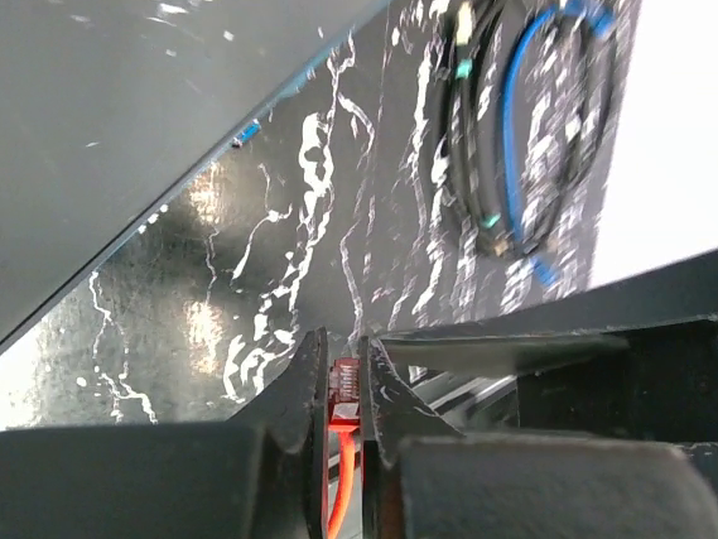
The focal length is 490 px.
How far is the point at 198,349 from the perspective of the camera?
0.802 ft

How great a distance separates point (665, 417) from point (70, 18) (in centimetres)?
21.6

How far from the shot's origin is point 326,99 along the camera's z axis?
0.276 metres

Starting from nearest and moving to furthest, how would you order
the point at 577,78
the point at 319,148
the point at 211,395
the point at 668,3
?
the point at 211,395 < the point at 319,148 < the point at 577,78 < the point at 668,3

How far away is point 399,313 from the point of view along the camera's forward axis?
37.2 centimetres

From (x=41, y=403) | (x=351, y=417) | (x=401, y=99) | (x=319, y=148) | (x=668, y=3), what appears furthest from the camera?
(x=668, y=3)

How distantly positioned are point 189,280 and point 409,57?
20.2cm

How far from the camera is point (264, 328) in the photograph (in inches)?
10.82

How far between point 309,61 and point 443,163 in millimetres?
188

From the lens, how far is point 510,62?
420mm

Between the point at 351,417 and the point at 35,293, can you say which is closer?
the point at 351,417

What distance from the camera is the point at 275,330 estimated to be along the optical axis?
28.1cm

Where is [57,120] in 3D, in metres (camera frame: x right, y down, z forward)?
(-0.088, -0.044, 0.143)

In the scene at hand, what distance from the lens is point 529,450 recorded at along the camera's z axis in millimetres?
36

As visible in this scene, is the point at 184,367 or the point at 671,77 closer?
the point at 184,367

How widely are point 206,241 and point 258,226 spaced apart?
3.1 cm

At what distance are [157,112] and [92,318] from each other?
0.307 ft

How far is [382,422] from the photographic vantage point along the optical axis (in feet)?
0.271

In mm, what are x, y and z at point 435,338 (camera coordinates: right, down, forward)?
(25, 23, 163)

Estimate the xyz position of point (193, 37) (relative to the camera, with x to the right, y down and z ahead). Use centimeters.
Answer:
(-5.6, -7.9, 16.9)

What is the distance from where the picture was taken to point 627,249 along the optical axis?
0.732 meters

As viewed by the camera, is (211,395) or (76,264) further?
(211,395)

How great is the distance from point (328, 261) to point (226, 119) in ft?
0.436
